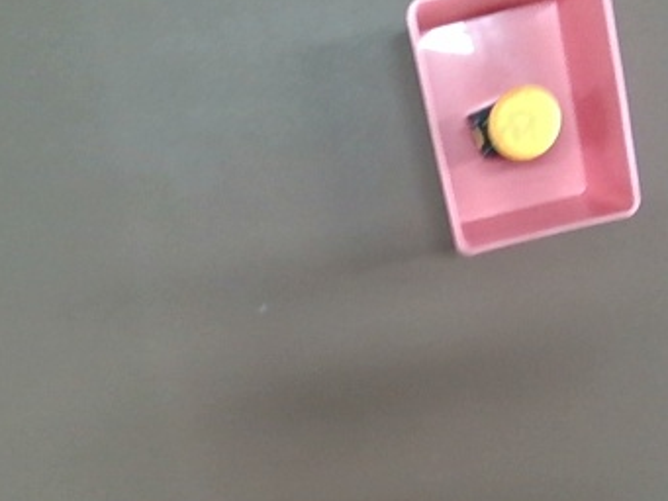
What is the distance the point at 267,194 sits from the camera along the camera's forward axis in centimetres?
51.3

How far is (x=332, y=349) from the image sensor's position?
1.730 ft

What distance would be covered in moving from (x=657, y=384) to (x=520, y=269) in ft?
0.437

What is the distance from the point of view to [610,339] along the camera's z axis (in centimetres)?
52.3

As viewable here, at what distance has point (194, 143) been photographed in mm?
509

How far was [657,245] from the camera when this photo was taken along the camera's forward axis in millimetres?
513

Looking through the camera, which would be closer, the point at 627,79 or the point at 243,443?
the point at 627,79

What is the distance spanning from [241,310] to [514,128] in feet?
0.718

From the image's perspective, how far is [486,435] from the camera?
21.01 inches

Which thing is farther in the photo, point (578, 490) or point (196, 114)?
point (578, 490)

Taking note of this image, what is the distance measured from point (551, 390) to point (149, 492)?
0.988 ft

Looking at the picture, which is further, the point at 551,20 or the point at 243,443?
the point at 243,443

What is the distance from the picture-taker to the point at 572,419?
1.743 ft

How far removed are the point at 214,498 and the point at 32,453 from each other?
0.135m

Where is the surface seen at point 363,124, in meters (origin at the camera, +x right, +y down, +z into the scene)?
(0.020, -0.081, 0.506)

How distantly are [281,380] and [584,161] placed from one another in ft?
0.832

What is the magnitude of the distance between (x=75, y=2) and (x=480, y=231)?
29.2cm

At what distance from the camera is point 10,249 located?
20.48 inches

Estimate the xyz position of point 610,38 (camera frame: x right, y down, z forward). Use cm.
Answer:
(15.3, -11.7, 42.9)

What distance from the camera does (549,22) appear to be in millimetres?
494

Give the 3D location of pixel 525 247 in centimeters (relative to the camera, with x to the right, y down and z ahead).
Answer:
(13.1, -0.1, 51.5)
